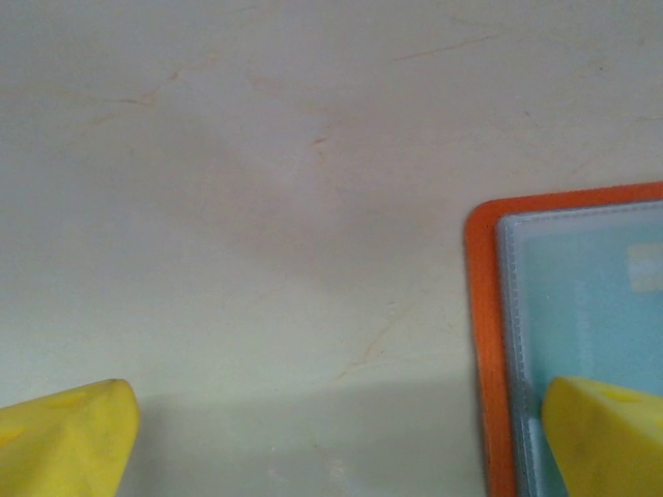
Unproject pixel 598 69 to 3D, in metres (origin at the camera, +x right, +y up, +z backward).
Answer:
(0.065, 0.044, -0.099)

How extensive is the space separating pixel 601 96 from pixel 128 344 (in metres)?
0.136

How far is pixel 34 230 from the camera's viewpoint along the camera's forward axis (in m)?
0.110

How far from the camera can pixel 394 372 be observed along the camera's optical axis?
0.103 m

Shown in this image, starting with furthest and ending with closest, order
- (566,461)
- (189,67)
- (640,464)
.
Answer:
(189,67), (566,461), (640,464)

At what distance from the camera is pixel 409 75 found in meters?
0.102

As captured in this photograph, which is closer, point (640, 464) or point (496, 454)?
point (640, 464)

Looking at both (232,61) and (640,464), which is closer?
(640,464)

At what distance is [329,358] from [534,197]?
65 millimetres

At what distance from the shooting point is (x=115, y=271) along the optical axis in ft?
0.355

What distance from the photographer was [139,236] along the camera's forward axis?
108mm

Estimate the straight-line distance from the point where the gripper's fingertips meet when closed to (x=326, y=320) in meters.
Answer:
0.020

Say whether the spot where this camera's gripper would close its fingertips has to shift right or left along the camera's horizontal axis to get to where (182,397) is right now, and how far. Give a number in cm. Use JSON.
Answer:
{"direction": "left", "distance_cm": 4.1}

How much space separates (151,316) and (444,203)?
0.082 meters

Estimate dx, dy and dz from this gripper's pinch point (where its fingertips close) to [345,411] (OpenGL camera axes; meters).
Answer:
(0.002, -0.007, -0.011)

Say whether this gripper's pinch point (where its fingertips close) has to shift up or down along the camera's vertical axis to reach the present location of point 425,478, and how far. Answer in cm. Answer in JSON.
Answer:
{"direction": "down", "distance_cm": 2.4}

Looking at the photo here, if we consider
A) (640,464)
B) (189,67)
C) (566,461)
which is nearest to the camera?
(640,464)

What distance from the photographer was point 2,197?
110 mm

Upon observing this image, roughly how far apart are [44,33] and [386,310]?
0.117 meters

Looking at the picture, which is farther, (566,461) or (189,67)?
(189,67)

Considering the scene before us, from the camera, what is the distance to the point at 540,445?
0.322 ft

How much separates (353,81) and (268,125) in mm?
24

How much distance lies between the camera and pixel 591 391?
80 mm

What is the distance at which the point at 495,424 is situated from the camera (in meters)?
0.100

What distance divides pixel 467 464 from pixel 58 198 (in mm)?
128

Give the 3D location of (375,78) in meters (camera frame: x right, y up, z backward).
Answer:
(0.011, 0.043, -0.103)

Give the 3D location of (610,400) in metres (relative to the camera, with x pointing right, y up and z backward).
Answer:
(0.053, -0.029, -0.076)
